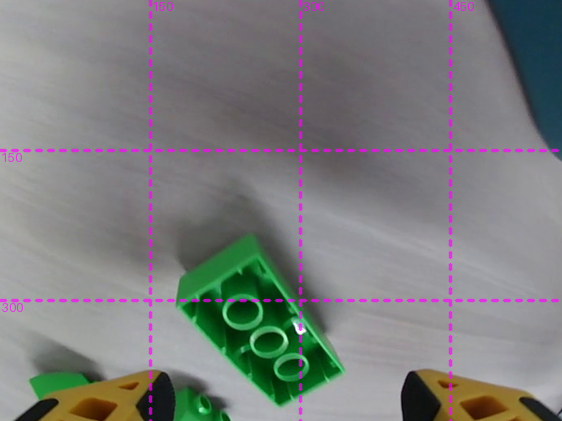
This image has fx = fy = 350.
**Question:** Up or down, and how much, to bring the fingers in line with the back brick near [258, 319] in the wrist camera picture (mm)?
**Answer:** Estimate: 9 mm up.

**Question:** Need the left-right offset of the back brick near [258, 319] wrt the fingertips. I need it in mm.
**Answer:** It comes to 8 mm to the left.

